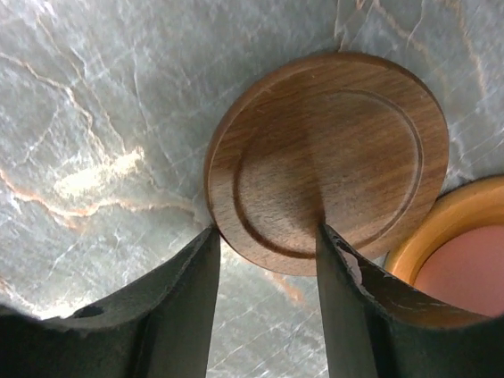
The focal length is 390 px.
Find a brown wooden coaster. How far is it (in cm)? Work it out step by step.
Pixel: (326, 159)
Endpoints: (205, 195), (447, 126)
Apparent span = sqrt((447 - 205)^2 + (195 - 126)^2) = 252 px
True span ≈ 8.6 cm
Distance from the camera = focal length * true span / apparent span = 390 * 8.6 / 252 = 13.3 cm
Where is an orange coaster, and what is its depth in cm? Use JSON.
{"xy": [500, 208], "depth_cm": 15.8}
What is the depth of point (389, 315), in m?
0.068
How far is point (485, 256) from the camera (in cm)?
14.8
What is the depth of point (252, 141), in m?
0.122
